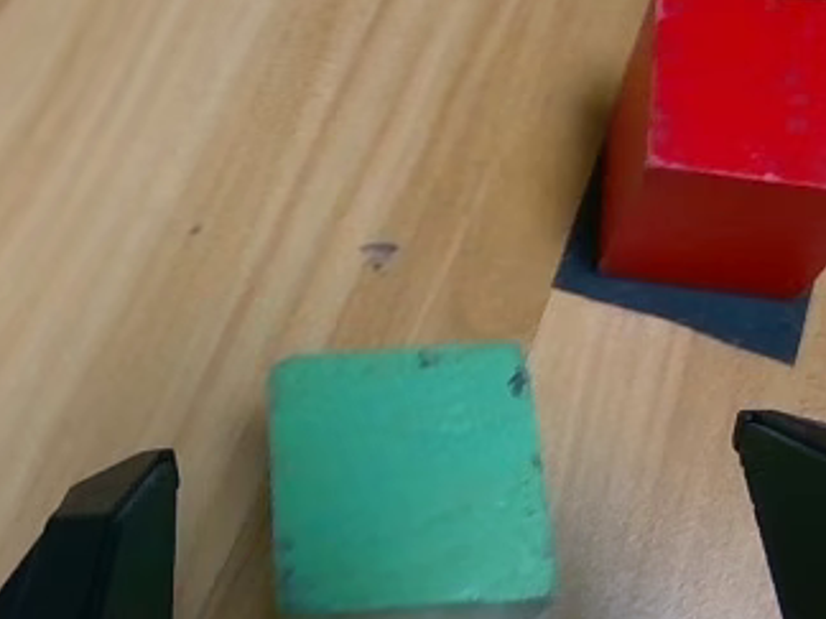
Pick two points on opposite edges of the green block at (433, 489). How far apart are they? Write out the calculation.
Physical size ≈ 4.2 cm
Endpoints: (271, 497), (546, 484)
Size in the image = √((546 − 271)² + (497 − 484)²) = 275 px
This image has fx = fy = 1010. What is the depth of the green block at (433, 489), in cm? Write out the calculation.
Distance = focal length × physical size / size in the image = 1010 × 4.2 / 275 = 15.4 cm
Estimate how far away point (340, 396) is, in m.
0.158
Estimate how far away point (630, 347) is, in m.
0.196
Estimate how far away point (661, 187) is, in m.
0.174
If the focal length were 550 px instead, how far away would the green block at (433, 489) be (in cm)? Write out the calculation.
Distance = focal length × physical size / size in the image = 550 × 4.2 / 275 = 8.4 cm
